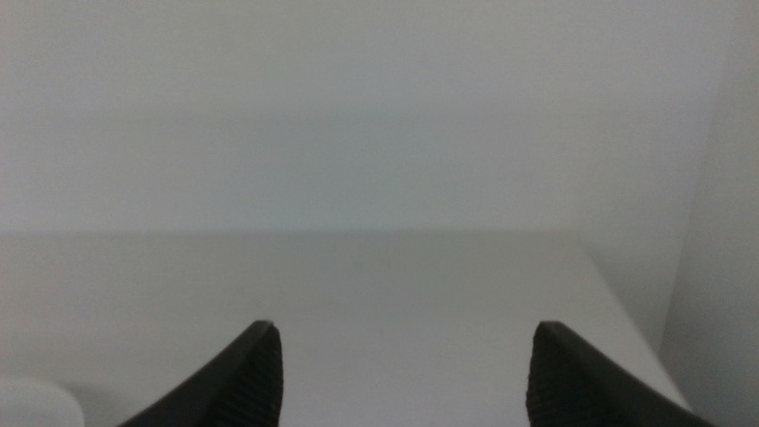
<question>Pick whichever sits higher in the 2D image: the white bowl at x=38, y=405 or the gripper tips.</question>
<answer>The gripper tips.</answer>
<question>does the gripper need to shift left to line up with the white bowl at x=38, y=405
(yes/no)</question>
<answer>Yes.</answer>
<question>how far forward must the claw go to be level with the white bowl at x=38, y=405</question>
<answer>Approx. 20.7 centimetres.</answer>
